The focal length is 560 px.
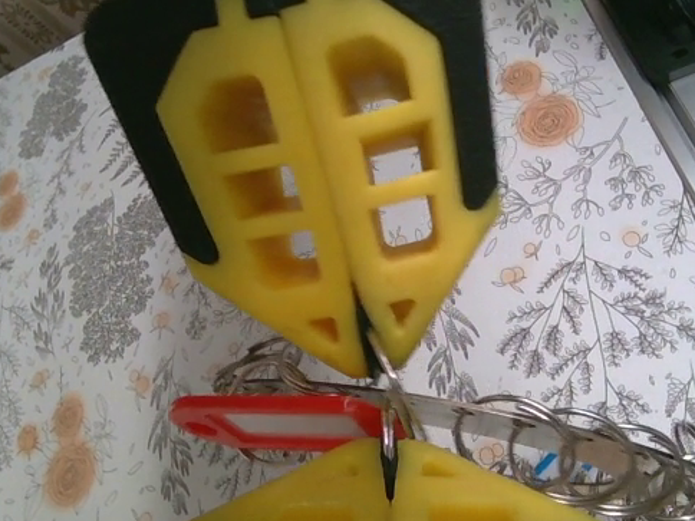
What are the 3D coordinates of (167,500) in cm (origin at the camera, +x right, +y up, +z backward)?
(-11.3, -15.1, -35.5)

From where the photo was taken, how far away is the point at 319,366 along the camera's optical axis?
34.6 cm

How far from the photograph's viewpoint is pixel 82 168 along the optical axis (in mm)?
533

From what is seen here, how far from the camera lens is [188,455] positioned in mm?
361

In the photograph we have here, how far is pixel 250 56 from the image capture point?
7.4cm

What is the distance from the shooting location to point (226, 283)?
90 millimetres

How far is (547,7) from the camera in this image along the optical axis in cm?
38.4

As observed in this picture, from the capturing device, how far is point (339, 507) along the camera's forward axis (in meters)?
0.070

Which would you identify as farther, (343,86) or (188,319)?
(188,319)

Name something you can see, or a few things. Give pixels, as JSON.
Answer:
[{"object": "keyring", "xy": [605, 458]}, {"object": "red key", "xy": [282, 416]}]

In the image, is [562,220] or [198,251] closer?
[198,251]

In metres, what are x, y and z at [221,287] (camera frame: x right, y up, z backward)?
(-0.020, -0.004, -0.091)

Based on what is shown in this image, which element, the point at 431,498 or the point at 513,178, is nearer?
the point at 431,498

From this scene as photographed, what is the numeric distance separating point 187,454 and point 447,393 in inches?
6.87

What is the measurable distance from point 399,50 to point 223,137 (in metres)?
0.028

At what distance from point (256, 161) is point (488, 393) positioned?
0.249 metres

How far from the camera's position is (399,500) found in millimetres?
70

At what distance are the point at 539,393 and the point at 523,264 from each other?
0.075 metres
